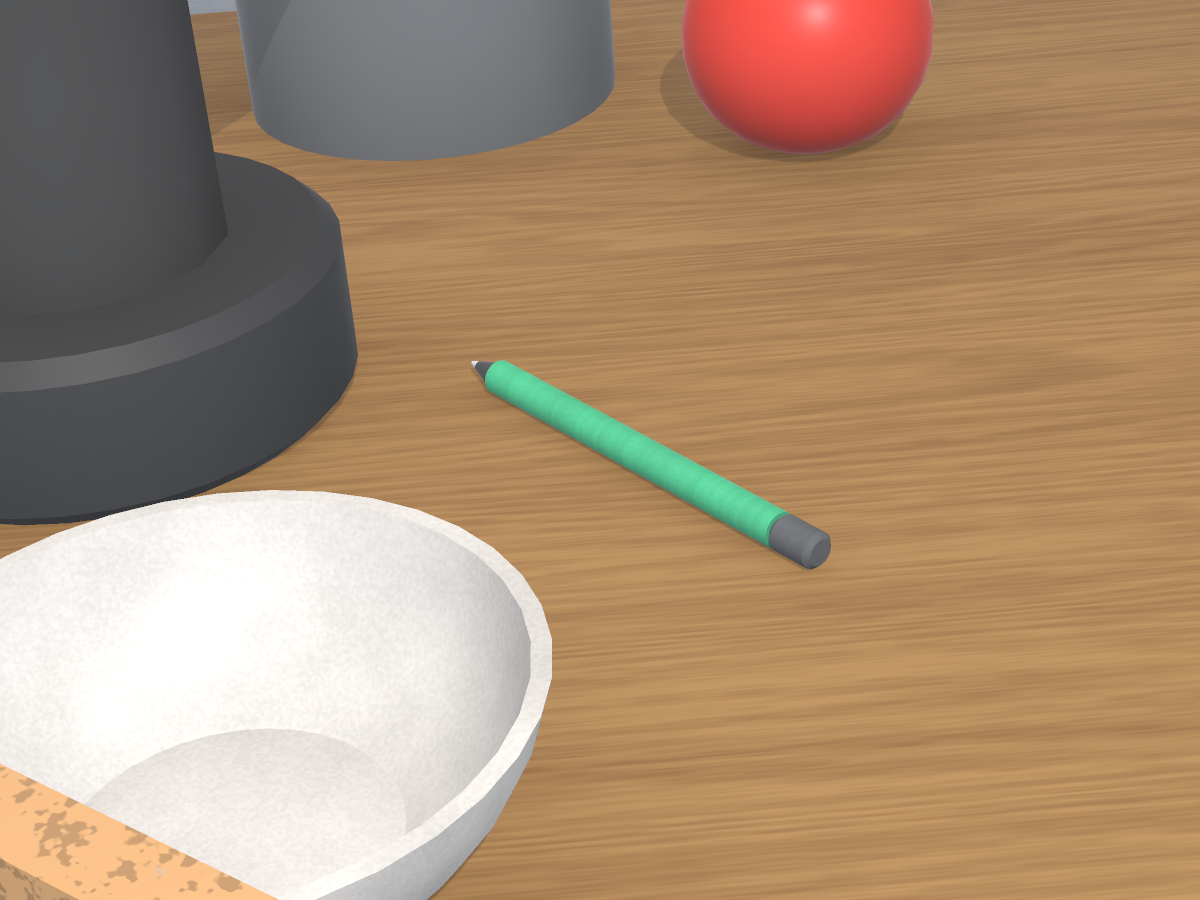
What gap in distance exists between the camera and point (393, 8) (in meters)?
0.500

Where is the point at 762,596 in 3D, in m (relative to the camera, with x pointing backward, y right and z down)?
(-0.344, 0.028, 0.025)

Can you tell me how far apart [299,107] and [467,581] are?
0.254 m

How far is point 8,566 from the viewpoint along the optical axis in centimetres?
30.6

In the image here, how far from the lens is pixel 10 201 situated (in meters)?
0.365

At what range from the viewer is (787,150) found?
0.496m

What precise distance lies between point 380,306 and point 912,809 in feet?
0.656

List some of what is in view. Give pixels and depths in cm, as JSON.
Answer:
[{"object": "pen", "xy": [659, 464], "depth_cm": 37.2}]

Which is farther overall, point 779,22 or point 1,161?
point 779,22

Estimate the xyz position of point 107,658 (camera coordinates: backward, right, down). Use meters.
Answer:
(-0.315, -0.077, 0.033)

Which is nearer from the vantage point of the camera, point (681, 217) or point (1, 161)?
point (1, 161)

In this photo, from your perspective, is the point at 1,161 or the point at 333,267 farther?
the point at 333,267

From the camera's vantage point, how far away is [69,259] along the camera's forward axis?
0.372m

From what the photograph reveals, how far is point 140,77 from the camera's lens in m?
0.366

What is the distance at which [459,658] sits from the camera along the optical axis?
30.4 centimetres

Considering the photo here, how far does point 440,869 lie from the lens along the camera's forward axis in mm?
255

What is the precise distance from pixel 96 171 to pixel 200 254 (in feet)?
0.099

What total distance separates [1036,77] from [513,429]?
221 mm
